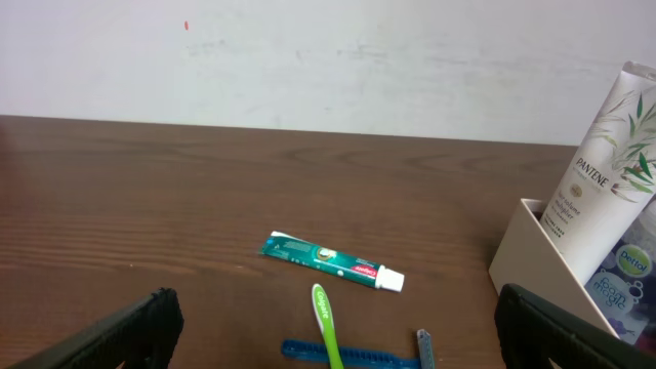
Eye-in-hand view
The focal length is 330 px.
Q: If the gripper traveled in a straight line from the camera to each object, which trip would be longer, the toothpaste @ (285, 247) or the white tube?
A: the toothpaste
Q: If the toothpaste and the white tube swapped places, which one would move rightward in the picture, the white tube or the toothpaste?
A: the toothpaste
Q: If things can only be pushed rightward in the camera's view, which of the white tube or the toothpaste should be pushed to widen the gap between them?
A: the white tube
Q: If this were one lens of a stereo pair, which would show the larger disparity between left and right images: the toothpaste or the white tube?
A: the white tube
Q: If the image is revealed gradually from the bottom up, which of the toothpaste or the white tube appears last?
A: the white tube
